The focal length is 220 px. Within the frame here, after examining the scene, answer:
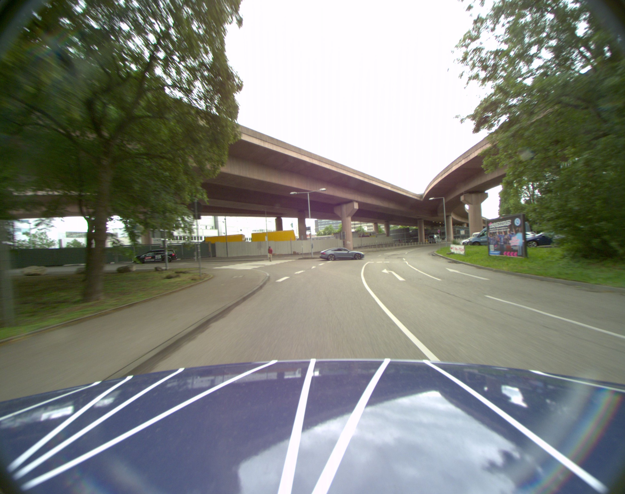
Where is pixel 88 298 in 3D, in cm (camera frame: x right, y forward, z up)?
(-761, 742, -165)

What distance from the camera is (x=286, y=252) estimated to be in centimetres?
4067

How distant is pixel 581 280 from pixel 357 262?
13.1 m

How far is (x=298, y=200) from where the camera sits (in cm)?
5179

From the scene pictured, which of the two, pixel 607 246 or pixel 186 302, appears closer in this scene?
pixel 186 302

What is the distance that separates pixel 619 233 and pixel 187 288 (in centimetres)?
1705

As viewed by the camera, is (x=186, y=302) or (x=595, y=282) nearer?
(x=186, y=302)

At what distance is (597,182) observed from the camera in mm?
8764

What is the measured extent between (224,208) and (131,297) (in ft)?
149

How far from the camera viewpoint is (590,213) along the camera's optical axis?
8.91 m

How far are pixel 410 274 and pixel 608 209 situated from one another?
7.32 meters

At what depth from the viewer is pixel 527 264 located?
10.6 metres

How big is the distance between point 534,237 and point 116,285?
2958cm

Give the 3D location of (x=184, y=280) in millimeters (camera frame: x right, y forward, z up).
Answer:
(-6864, 11688, -1626)

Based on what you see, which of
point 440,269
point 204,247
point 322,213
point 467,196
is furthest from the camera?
point 322,213

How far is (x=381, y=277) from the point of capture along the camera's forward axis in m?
10.8

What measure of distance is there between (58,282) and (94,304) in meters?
9.21

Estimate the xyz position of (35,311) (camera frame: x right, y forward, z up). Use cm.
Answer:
(-908, 717, -203)

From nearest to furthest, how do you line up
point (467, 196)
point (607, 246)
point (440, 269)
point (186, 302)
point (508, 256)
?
point (186, 302)
point (607, 246)
point (440, 269)
point (508, 256)
point (467, 196)

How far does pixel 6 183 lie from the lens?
31.5 feet

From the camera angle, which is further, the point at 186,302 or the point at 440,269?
the point at 440,269

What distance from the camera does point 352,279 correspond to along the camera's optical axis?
33.0 ft

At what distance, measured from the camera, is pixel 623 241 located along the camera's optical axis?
27.9 ft
